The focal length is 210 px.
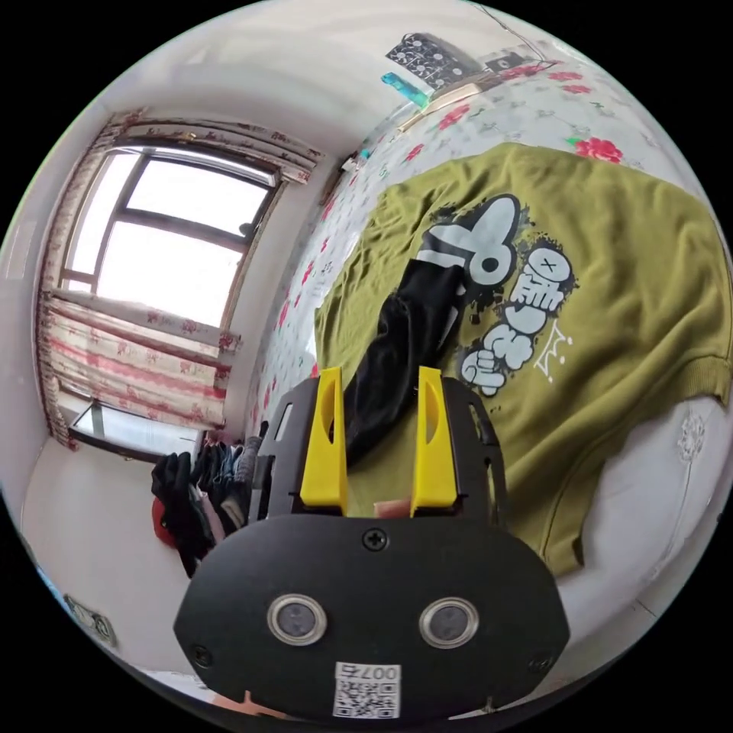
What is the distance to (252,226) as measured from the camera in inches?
58.77

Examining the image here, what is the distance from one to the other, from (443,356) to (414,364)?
0.04m

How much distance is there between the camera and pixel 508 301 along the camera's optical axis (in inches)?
7.86

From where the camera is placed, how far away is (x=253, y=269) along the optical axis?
1.49 meters

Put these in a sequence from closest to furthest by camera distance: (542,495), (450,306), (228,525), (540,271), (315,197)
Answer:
(542,495) < (540,271) < (450,306) < (228,525) < (315,197)

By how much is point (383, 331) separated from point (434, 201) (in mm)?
296

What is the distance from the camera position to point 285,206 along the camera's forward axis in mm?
1370

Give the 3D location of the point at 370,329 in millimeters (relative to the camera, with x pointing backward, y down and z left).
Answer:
(-379, -76, -7)

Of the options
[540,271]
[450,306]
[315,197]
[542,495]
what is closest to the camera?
[542,495]

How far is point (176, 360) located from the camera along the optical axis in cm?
128.7

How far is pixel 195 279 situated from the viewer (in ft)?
4.74

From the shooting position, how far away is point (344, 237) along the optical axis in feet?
2.45

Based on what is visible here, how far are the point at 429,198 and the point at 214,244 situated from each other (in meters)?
1.99

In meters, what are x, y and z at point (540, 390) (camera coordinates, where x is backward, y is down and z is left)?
(-0.155, 0.017, -0.157)

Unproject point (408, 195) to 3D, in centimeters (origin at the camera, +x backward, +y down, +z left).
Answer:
(-39.8, -41.3, -9.7)

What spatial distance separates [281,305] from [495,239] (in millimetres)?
1619

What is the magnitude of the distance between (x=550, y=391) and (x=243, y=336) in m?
1.97

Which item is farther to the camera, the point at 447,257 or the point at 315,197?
the point at 315,197

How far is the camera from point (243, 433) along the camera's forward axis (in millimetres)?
1846

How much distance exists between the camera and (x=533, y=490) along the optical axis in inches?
5.21

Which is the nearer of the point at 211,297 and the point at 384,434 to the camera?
the point at 384,434

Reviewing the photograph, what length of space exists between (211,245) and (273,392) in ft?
5.05

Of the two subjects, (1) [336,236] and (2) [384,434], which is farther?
(1) [336,236]
